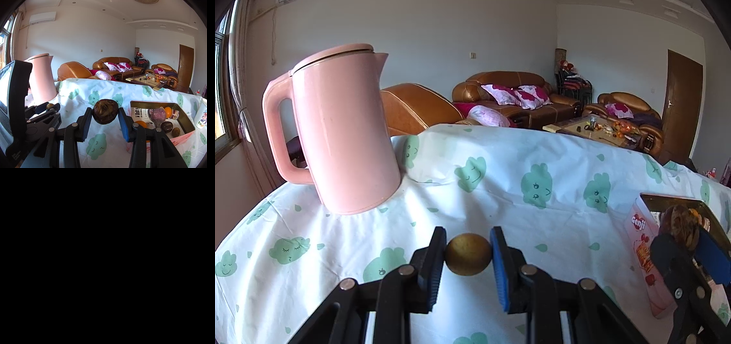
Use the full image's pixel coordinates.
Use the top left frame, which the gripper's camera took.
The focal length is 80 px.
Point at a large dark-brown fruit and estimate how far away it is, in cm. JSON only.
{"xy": [105, 112], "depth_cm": 10.7}
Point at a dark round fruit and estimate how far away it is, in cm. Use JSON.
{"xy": [167, 127], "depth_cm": 14.4}
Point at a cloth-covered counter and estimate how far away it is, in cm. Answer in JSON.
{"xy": [103, 90], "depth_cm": 31.6}
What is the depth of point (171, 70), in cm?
259.2
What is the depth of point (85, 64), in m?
2.492
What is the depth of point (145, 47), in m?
3.563
